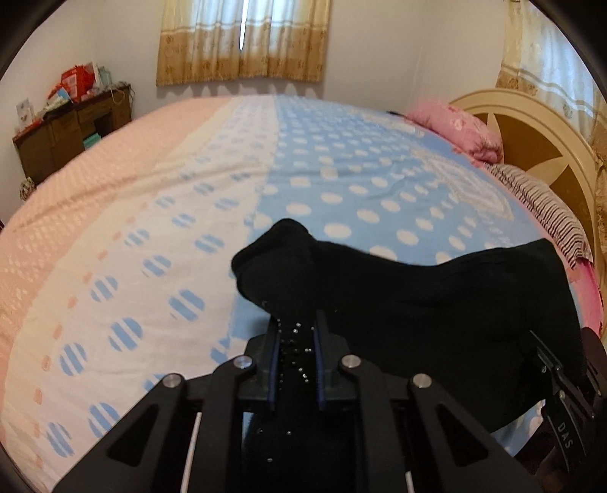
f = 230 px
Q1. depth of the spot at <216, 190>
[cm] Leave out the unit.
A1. 28.7

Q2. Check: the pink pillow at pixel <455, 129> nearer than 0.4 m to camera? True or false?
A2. False

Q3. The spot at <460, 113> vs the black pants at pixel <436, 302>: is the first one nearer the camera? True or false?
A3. False

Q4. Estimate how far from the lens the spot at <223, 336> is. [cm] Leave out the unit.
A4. 15.7

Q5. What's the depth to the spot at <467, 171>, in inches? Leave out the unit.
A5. 22.7

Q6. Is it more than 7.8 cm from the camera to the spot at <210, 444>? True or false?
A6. False

